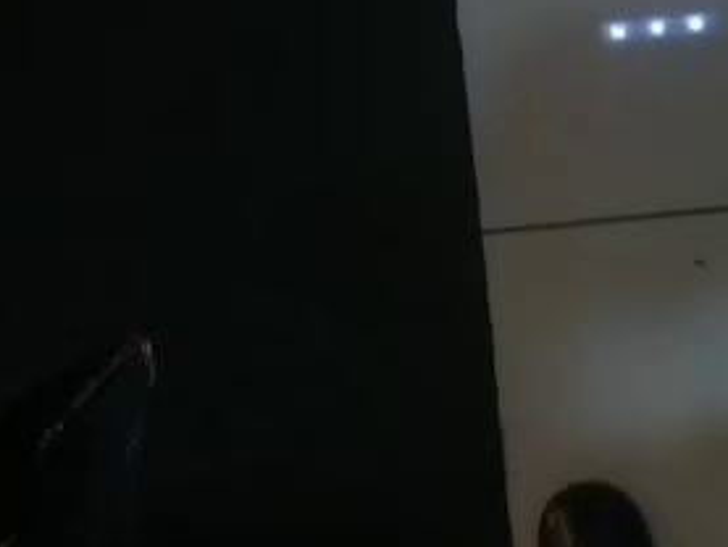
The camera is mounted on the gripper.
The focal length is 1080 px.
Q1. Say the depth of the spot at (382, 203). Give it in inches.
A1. 25.6 in from the camera.

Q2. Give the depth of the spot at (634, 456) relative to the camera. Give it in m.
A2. Close to 0.640 m.

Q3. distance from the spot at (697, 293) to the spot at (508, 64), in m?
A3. Best guess: 0.181 m.

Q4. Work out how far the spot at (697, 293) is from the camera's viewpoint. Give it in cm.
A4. Estimated at 64.3 cm.

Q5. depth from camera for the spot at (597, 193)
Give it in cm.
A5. I'd estimate 64.8 cm.

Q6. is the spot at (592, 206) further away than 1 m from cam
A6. no

